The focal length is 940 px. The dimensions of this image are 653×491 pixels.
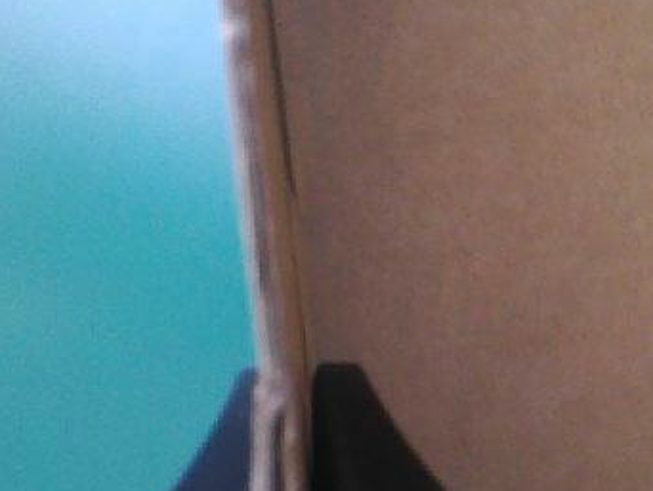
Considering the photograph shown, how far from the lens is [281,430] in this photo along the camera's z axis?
99 millimetres

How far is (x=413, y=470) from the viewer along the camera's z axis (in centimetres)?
9.2

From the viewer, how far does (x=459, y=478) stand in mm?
163

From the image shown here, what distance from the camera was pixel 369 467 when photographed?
0.09 metres

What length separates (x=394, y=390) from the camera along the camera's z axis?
6.28 inches

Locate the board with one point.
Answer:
(550, 159)

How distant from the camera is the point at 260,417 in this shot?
0.10 m
